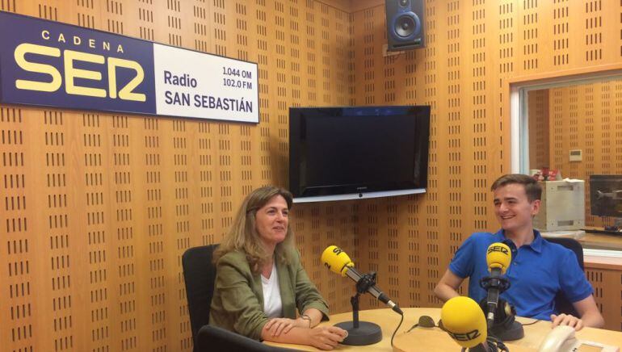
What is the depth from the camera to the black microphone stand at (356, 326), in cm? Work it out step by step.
Edges: (360, 274), (368, 345)
Real size parallel to the image plane ≈ 28.4 cm
Size in pixels = √((368 - 360)² + (345 - 274)²) = 71 px
Focal length ≈ 470 px
Depth = focal length · real size / size in pixels = 470 · 28.4 / 71 = 188.0 cm
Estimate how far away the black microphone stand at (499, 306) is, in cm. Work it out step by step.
Edges: (489, 275), (509, 341)
Real size parallel to the image plane ≈ 25.8 cm
Size in pixels = √((509 - 489)² + (341 - 275)²) = 69 px
Depth = focal length · real size / size in pixels = 470 · 25.8 / 69 = 175.7 cm
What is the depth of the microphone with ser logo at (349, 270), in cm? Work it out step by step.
Edges: (327, 246), (401, 314)
Real size parallel to the image plane ≈ 39.9 cm
Size in pixels = √((401 - 327)² + (314 - 246)²) = 100 px
Depth = focal length · real size / size in pixels = 470 · 39.9 / 100 = 187.5 cm
